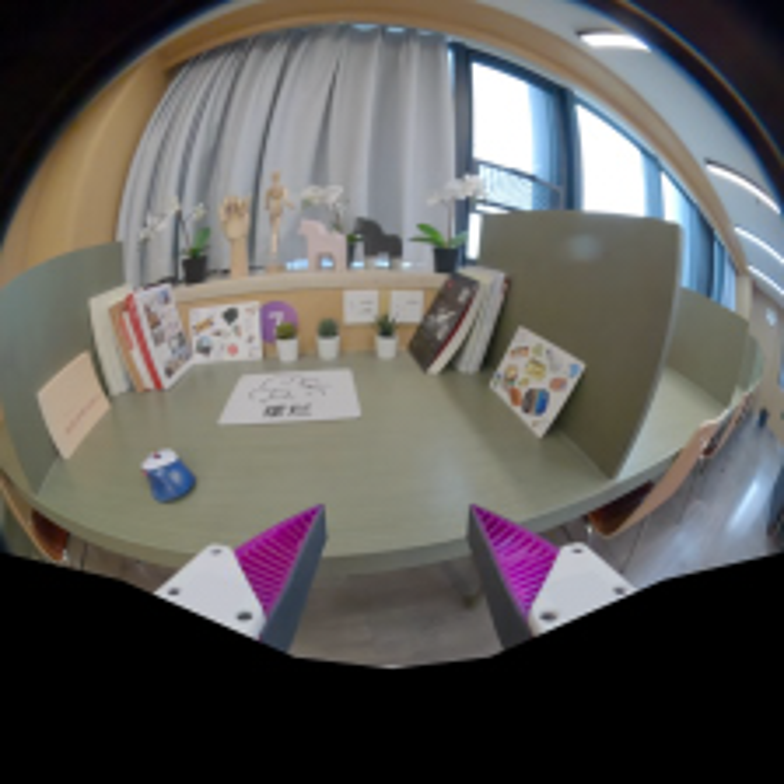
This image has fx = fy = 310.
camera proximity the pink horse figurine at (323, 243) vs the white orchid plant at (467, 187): the white orchid plant
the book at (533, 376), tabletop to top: 12.5 cm
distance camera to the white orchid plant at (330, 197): 75.7 cm
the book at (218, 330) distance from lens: 71.0 cm
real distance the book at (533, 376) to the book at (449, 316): 24.9 cm
